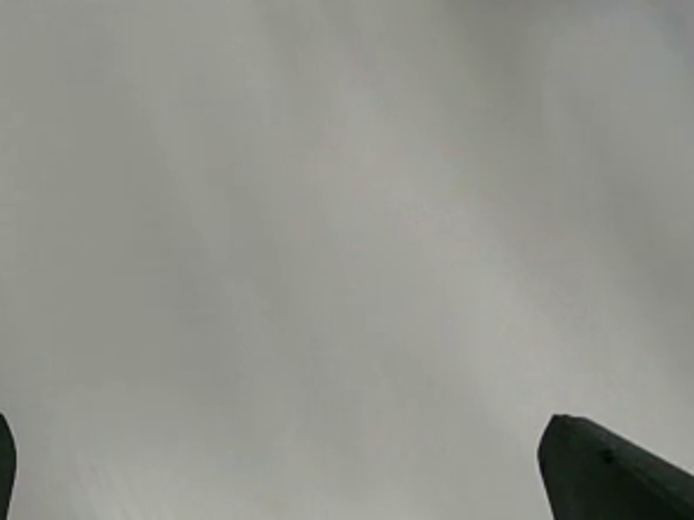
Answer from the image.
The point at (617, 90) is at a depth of 508 mm.
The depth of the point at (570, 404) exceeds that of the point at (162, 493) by 93 mm.
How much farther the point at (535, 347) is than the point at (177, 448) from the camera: 87 mm.
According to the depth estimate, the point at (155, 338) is 357 mm from the camera.
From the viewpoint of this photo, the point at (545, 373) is 432 mm away.
